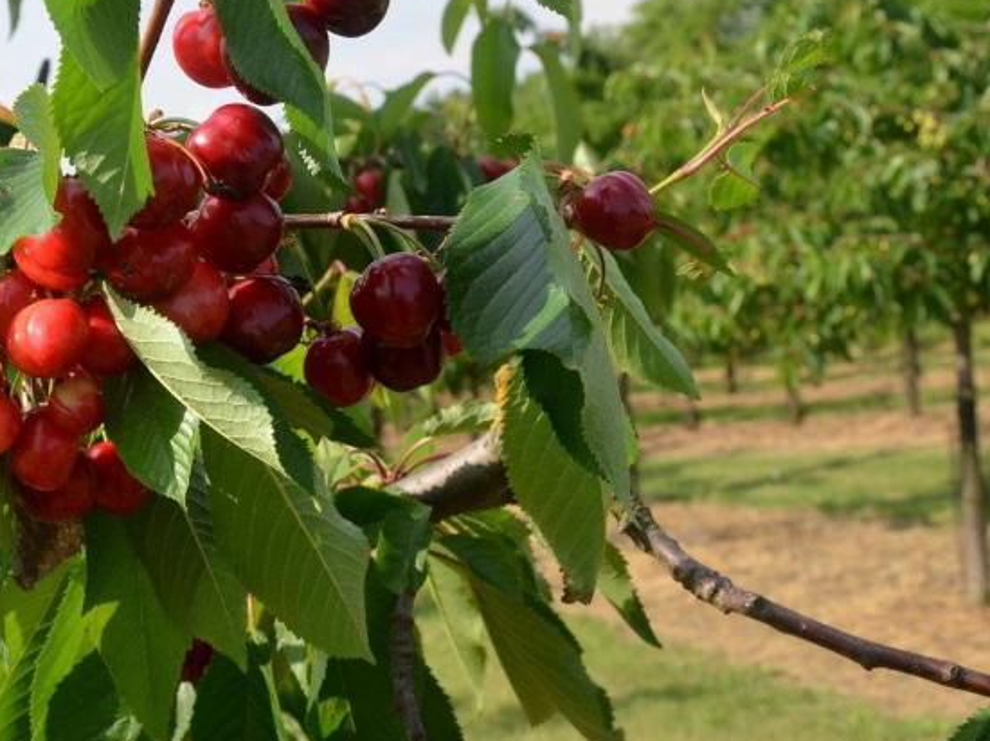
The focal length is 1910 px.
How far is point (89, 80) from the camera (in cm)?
46.8
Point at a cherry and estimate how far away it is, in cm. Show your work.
Location: (236, 148)
Endpoints: (197, 126), (272, 169)
Apparent size = √((272 - 197)² + (169 - 126)²) = 86 px
Physical size ≈ 2.3 cm
Depth = focal length · physical size / apparent size = 1910 · 2.3 / 86 = 51.1 cm
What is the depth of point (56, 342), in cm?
47.9
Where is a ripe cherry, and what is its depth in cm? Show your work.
Location: (396, 299)
Endpoints: (382, 342), (414, 254)
Apparent size = √((414 - 382)² + (342 - 254)²) = 94 px
Physical size ≈ 2.6 cm
Depth = focal length · physical size / apparent size = 1910 · 2.6 / 94 = 52.8 cm
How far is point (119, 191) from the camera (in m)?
0.458
